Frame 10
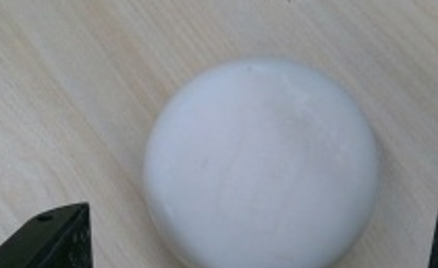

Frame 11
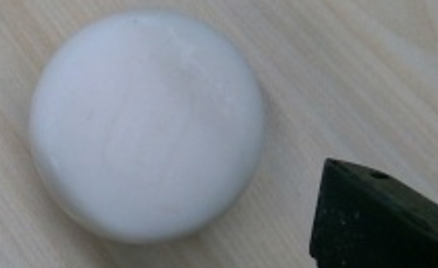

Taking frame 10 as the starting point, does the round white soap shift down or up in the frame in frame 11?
up
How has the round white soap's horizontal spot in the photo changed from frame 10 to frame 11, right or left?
left
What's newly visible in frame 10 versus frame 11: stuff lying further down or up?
up
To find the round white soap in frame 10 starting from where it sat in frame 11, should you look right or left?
right
